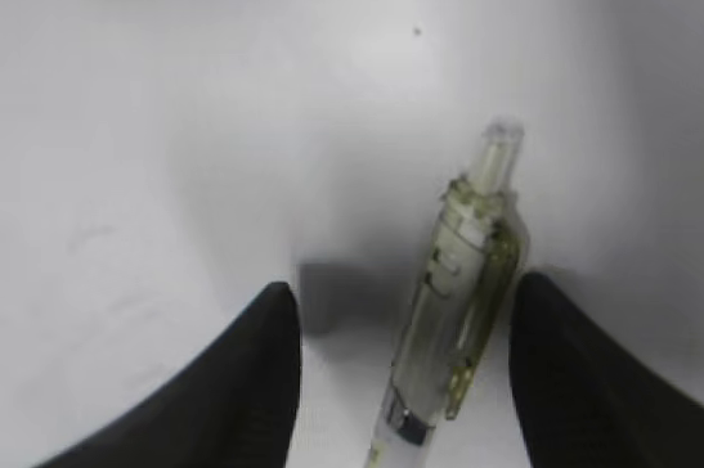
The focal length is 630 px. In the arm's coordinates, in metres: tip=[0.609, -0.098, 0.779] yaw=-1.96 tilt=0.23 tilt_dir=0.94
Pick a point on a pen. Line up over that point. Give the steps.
Pen: at (453, 301)
Where the gripper would land: (408, 331)
Offset right in the image: about 0.008 m
Offset up in the image: about 0.011 m
Image right, in the arm's axes = (cos(yaw), sin(yaw)) = (cos(-1.96), sin(-1.96)) = (-0.379, -0.925)
Image up, in the arm's axes = (-sin(yaw), cos(yaw)) = (0.925, -0.379)
Move = offset right * image right + offset up * image up = 0.008 * (-0.379, -0.925) + 0.011 * (0.925, -0.379) = (0.007, -0.012) m
Goal = tip + move = (0.609, -0.098) + (0.007, -0.012) = (0.616, -0.110) m
Length of the move = sqrt(0.007^2 + (-0.012)^2) = 0.014 m
Lined up already (within 0.02 m)? 0.014 < 0.02, so yes
